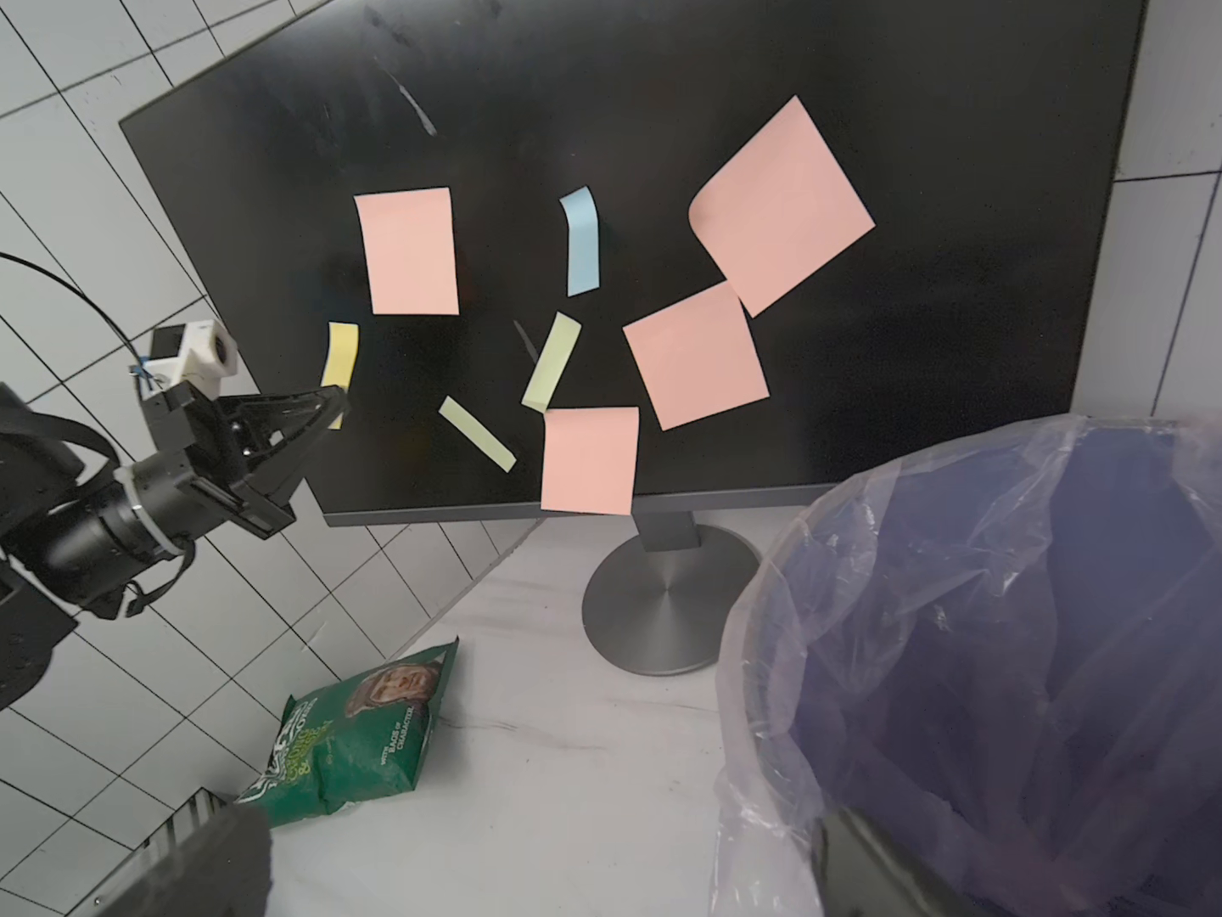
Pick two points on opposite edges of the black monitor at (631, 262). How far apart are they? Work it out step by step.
Real size ≈ 64.5 cm
Opposite edges: (193, 262), (1095, 262)
Size in pixels = 1095 - 193 = 902 px
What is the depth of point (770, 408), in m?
0.392
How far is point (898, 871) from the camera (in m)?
0.075
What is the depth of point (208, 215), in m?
0.484
